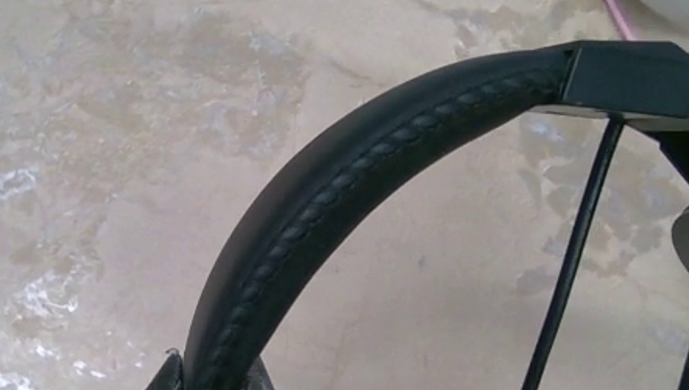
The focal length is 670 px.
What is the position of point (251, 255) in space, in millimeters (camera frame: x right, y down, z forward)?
(-15, 10, 105)

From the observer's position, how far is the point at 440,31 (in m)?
0.409

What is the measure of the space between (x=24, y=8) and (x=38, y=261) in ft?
0.478

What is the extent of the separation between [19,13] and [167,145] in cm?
11.5

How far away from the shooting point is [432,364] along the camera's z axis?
351 mm

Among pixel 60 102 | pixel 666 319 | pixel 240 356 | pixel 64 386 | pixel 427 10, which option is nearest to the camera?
pixel 240 356

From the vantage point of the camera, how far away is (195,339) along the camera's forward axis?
10.9 centimetres

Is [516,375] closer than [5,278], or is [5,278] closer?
[5,278]

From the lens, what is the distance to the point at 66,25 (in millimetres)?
368

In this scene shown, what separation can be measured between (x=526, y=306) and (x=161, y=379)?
0.938 ft

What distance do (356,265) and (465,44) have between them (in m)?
0.148

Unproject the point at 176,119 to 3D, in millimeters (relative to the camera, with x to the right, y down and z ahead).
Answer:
(-93, -41, 364)

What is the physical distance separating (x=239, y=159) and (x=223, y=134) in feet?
0.054

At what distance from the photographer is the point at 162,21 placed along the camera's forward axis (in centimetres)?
37.9

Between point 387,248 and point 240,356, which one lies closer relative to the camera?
point 240,356

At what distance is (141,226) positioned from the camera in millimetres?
343

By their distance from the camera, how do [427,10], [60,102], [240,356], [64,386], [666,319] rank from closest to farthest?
[240,356], [64,386], [60,102], [666,319], [427,10]

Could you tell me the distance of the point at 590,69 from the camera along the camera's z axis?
0.115 meters

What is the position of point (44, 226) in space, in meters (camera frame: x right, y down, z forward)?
(-0.157, 0.016, 0.333)

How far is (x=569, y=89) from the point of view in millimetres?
116

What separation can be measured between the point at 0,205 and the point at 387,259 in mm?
207

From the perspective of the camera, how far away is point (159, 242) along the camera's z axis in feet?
1.125

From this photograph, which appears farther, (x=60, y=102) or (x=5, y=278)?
(x=60, y=102)
